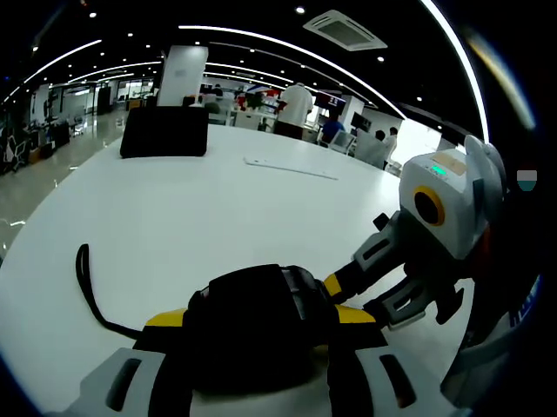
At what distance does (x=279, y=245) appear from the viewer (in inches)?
9.05

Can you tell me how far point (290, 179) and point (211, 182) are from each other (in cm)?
18.6

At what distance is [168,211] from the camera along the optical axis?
0.731 ft

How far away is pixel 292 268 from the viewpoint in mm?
93

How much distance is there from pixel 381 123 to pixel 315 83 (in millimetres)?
2777

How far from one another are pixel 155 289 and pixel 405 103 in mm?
6420

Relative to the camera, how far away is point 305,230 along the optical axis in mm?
271

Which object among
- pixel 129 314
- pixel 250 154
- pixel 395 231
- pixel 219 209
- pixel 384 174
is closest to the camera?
pixel 129 314

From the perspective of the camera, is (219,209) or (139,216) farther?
(219,209)

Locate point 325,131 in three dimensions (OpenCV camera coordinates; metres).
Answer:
(1.072, -1.636, 3.115)

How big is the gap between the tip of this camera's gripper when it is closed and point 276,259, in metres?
0.093

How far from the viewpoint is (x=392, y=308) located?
0.337 ft

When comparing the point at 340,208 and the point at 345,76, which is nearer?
the point at 340,208

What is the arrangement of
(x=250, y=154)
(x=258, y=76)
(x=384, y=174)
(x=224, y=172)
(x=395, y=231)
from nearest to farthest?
1. (x=395, y=231)
2. (x=224, y=172)
3. (x=250, y=154)
4. (x=384, y=174)
5. (x=258, y=76)

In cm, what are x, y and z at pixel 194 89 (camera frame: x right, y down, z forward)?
(-197.7, -343.7, 374.7)

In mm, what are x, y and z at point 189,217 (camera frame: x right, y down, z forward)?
(-103, 0, 225)

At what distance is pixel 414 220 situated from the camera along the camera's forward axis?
0.118 m

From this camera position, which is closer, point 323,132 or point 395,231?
point 395,231

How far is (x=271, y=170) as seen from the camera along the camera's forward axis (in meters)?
0.437

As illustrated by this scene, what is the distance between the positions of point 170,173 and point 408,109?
6493mm

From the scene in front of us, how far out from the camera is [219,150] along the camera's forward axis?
0.469 metres

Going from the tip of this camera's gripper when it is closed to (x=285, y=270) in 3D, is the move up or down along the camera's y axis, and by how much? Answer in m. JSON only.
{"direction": "up", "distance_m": 0.032}

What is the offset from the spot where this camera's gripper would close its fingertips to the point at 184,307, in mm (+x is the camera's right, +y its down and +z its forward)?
(-75, 18, 18)

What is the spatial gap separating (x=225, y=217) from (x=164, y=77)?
5.487 m

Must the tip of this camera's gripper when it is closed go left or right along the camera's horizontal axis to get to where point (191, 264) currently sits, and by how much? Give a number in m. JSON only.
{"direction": "left", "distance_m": 0.082}

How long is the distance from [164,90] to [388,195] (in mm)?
5443

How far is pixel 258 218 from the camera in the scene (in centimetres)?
26.3
